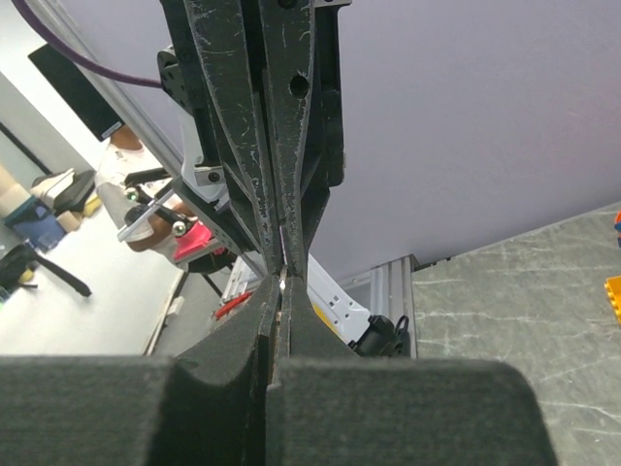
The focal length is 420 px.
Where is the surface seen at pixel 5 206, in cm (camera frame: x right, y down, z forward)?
(-189.7, -16.6, 254.1)

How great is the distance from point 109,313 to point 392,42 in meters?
2.63

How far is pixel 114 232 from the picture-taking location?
3.00m

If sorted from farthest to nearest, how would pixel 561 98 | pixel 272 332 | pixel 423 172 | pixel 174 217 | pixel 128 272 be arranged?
pixel 128 272
pixel 174 217
pixel 423 172
pixel 561 98
pixel 272 332

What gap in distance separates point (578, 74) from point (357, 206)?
0.42 meters

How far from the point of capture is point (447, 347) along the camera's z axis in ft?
2.27

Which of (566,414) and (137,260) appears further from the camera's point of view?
(137,260)

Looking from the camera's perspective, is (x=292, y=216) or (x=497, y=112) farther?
(x=497, y=112)

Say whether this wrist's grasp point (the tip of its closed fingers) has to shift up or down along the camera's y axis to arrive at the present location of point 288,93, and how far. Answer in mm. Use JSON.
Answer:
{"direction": "up", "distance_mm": 73}

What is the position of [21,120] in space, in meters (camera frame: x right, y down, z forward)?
(-2.002, -0.776, 2.834)

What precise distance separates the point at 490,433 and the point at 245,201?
0.18 metres

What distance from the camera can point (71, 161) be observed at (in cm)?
297.1

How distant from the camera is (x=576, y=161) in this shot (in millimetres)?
727

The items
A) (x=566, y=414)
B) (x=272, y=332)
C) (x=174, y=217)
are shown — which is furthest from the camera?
(x=174, y=217)

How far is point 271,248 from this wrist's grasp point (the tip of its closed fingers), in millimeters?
16

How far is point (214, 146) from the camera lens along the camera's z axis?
0.695 ft

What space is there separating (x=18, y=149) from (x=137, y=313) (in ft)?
4.68

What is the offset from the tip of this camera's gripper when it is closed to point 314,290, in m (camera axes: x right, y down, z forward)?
(0.015, 0.060, 0.421)

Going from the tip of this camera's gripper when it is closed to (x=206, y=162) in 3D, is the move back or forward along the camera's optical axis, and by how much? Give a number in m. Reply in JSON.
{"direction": "forward", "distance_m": 0.070}

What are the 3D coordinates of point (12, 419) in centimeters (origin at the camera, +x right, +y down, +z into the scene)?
(-2.2, 1.4, 3.0)

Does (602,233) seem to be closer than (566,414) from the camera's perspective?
No

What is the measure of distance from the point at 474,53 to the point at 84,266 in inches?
107.07

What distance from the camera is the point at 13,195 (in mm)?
2564

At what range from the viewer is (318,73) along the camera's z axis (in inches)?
7.41

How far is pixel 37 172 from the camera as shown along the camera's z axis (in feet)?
9.62

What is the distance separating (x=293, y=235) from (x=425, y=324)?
64.8 cm

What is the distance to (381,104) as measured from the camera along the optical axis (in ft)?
2.35
